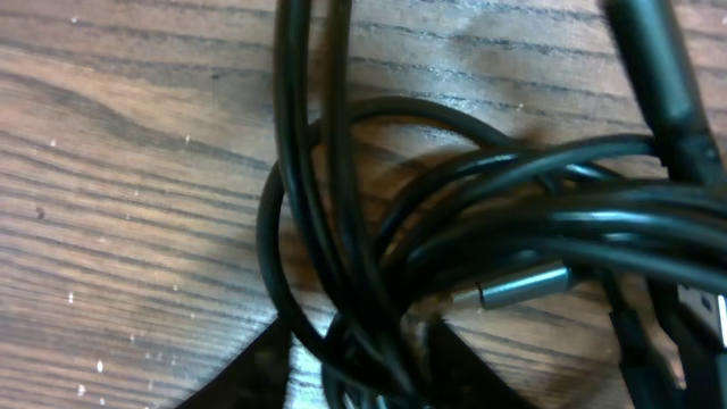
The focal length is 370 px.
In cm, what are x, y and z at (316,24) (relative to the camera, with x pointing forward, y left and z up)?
(8.8, 1.2, 4.3)

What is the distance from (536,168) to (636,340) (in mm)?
59

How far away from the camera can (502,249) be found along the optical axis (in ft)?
0.273

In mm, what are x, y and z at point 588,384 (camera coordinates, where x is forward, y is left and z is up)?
(110, -67, -54)

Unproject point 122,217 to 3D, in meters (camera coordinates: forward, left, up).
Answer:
(0.099, 0.066, -0.003)

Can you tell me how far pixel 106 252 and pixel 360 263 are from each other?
7.4cm

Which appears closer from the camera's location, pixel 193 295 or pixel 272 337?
pixel 272 337

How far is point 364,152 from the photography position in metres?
0.094

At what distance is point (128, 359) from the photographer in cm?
10.9

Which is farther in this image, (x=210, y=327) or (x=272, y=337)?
(x=210, y=327)

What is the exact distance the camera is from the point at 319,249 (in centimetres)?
8.3

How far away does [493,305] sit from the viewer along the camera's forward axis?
0.296 ft

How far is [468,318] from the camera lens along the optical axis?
0.105 metres

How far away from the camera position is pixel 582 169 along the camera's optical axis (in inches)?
3.39

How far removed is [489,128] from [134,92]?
89mm

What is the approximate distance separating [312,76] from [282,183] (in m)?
0.027

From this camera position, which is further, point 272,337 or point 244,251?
point 244,251

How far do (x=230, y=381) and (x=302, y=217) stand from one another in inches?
1.39

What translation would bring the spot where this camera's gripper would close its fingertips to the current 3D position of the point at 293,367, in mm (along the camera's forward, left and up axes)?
(14, 20, -15)

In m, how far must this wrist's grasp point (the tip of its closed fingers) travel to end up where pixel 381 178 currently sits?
0.041

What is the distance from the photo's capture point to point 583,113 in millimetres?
92

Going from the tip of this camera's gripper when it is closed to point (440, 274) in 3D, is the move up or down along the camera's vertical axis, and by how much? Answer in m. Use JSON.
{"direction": "up", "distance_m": 0.017}

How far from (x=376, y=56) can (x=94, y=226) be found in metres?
0.088

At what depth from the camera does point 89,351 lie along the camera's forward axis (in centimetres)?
10.9

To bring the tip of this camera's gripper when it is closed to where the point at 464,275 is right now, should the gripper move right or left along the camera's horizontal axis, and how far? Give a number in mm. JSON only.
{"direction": "right", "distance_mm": 24}
